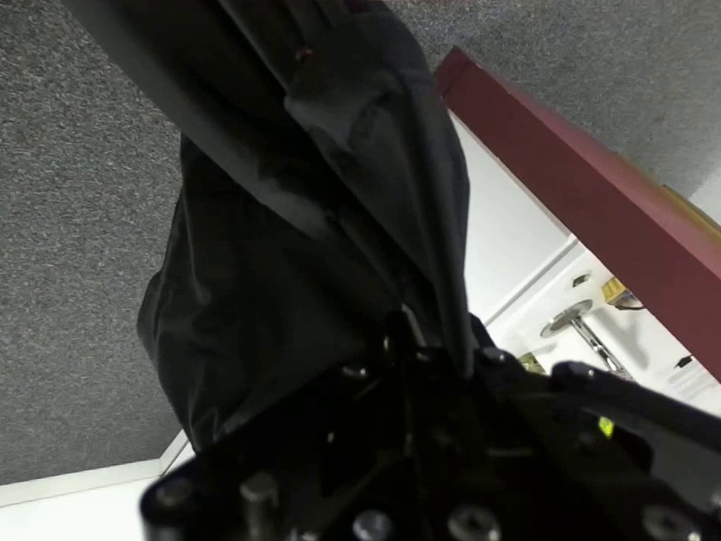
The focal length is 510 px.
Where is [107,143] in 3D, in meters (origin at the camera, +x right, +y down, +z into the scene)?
(-0.779, -0.389, 1.536)

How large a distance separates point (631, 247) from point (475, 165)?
58.8 centimetres

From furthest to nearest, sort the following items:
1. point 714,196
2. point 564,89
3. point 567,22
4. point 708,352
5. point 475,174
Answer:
point 714,196 > point 564,89 > point 567,22 > point 475,174 > point 708,352

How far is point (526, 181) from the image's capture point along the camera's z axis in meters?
1.647

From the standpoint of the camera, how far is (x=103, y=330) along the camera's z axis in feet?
7.073

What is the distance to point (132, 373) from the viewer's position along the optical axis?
249.1 centimetres

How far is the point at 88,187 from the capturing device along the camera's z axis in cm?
161.8

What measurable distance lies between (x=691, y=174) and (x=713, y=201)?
90.0 cm

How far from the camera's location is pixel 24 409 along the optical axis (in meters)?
2.314

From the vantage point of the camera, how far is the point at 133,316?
7.143 ft

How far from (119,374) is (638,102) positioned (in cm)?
299.9

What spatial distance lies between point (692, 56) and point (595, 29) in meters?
0.864

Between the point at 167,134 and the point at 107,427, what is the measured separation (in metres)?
1.897

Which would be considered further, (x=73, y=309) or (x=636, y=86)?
(x=636, y=86)

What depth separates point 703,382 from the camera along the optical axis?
1.758 m

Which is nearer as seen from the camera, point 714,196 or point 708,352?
point 708,352

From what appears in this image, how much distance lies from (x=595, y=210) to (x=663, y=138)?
2.193 meters

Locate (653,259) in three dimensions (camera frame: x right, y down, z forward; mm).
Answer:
(758, -28, 1378)

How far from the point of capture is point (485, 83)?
70.30 inches

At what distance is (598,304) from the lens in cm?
197.8

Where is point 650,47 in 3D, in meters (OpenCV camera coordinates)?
(1.350, -1.041, 2.479)

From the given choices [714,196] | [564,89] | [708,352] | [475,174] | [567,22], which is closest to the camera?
[708,352]

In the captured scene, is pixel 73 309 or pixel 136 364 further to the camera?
pixel 136 364
